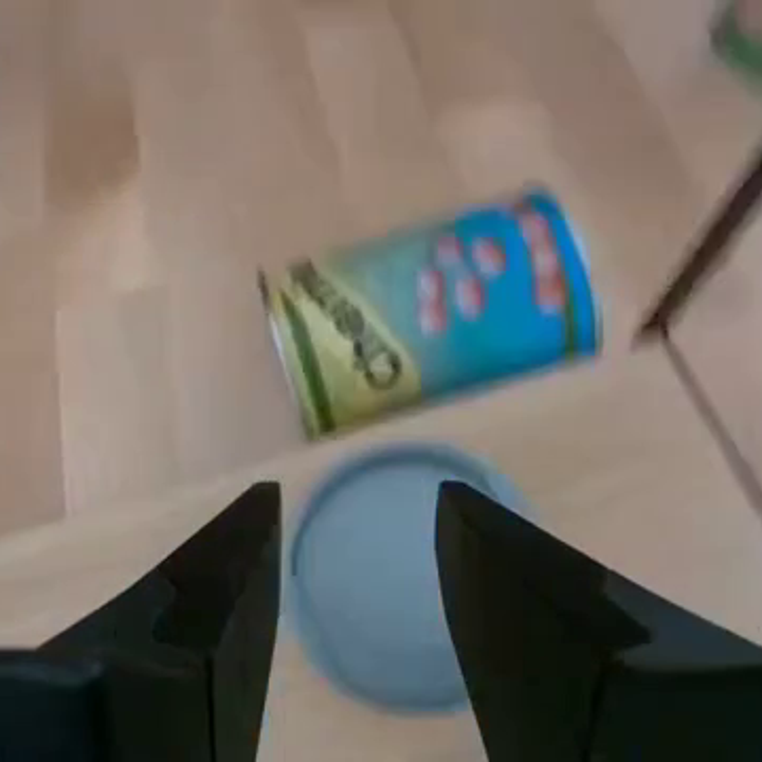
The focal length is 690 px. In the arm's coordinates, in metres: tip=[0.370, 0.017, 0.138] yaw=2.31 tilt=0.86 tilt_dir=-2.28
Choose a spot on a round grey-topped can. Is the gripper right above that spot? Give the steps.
Round grey-topped can: pixel (396, 589)
Going straight down, the gripper lands at: (374, 597)
Gap right in the picture ≈ 0.005 m
Gap up in the picture ≈ 0.002 m
Picture right, in the arm's axes = (cos(yaw), sin(yaw)) = (cos(2.31), sin(2.31)) = (-0.674, 0.739)
Picture up, in the arm's axes = (-sin(yaw), cos(yaw)) = (-0.739, -0.674)
Move = gap right · picture right + gap up · picture up = 0.005 · (-0.674, 0.739) + 0.002 · (-0.739, -0.674) = (-0.005, 0.002) m
Target = tip + move = (0.370, 0.017) + (-0.005, 0.002) = (0.365, 0.019) m
Distance to move = √((-0.005)² + 0.002²) = 0.005 m
Lined up (within 0.02 m)? 0.005 < 0.02, so yes
